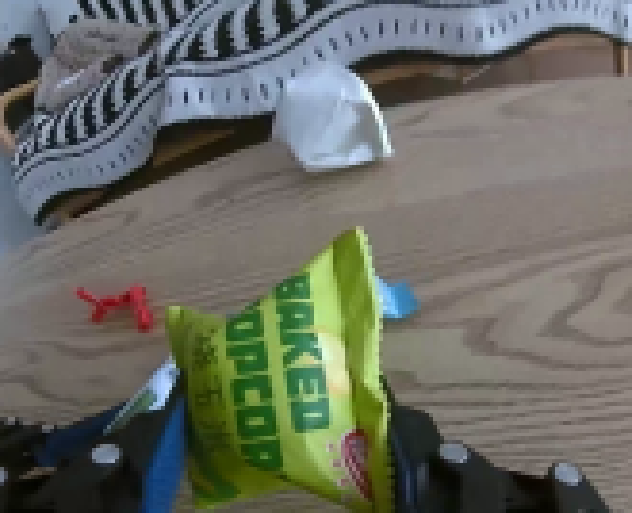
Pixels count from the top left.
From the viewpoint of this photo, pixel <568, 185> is 19.4 centimeters away.
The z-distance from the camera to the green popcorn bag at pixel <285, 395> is 9.3 centimeters.
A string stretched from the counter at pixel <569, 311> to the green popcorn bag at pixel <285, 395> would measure 13.3 centimeters.
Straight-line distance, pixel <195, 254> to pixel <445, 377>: 18.5 centimeters.
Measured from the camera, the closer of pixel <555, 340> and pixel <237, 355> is pixel <237, 355>.
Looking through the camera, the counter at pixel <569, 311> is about 14.9 centimeters away.
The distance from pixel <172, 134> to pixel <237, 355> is 77.0 centimeters.
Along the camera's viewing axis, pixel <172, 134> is 76.1 centimeters out.
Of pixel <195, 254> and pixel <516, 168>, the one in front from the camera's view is pixel <516, 168>.
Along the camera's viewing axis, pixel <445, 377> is 15.1 centimeters out.
